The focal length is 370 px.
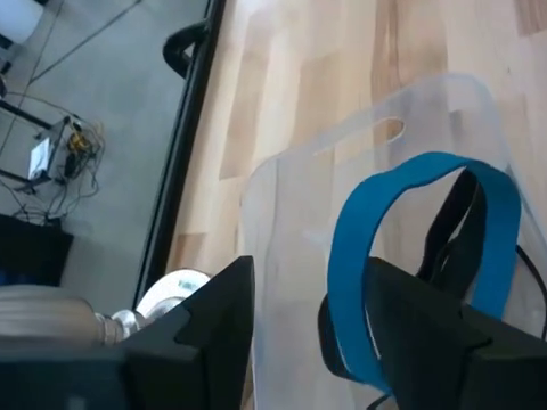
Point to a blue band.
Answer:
(409, 251)

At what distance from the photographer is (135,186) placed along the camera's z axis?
2168 millimetres

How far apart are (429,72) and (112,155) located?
2.520 metres

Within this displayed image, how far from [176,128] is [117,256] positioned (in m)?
1.799

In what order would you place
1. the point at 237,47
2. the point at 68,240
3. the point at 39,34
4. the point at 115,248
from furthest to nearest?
the point at 39,34 > the point at 68,240 > the point at 115,248 > the point at 237,47

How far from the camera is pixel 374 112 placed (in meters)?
0.290

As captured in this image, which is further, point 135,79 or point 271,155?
point 135,79

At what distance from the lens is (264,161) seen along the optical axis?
1.134 ft

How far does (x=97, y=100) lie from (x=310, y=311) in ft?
10.423

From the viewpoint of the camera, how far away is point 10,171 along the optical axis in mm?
3304

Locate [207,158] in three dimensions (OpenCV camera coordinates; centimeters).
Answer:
(-7.1, -5.0, 40.1)

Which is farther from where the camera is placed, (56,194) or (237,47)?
(56,194)

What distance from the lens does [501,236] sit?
0.185 metres

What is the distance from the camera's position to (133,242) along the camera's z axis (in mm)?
1979

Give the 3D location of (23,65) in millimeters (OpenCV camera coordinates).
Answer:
(-3158, -1762, 4653)

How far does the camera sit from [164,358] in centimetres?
4.2

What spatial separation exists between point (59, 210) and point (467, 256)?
9.761ft

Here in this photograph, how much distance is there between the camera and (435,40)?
0.277 metres
